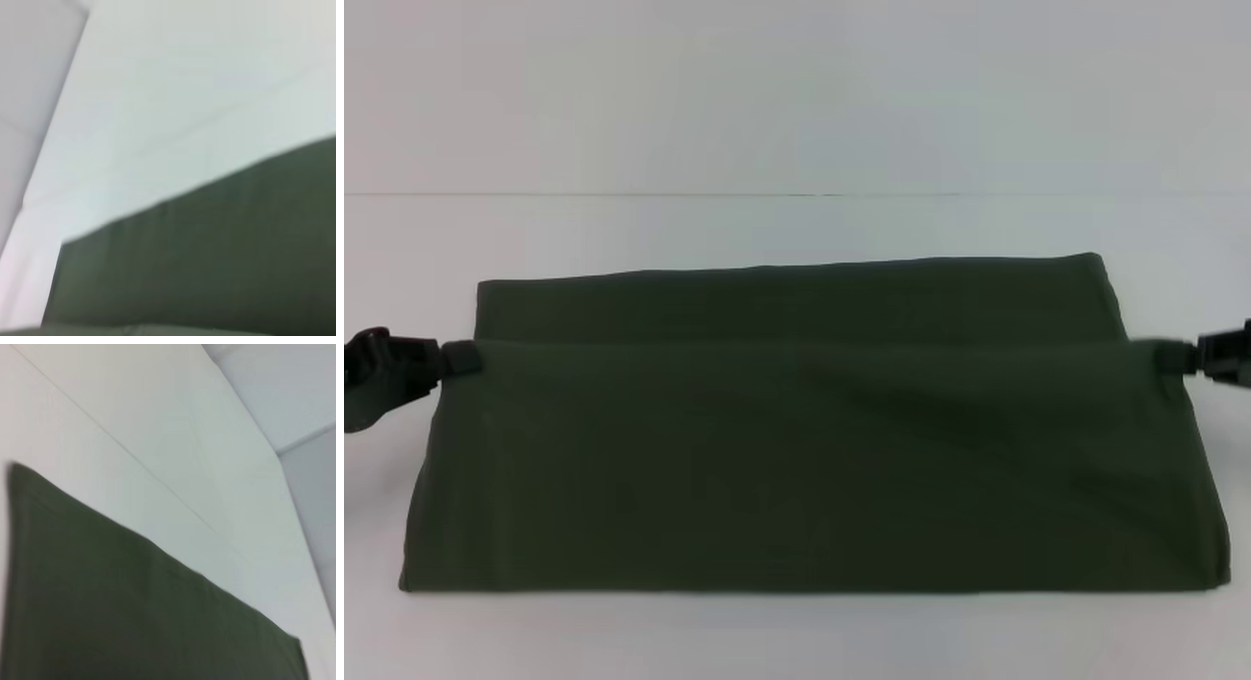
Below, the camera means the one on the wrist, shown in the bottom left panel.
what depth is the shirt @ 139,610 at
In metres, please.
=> around 0.338 metres
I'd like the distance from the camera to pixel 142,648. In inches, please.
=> around 12.6 inches
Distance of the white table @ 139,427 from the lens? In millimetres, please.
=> around 490 millimetres
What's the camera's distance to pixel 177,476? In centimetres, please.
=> around 52.9 centimetres
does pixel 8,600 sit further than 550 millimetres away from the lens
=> no
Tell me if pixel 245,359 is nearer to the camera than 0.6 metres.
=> no
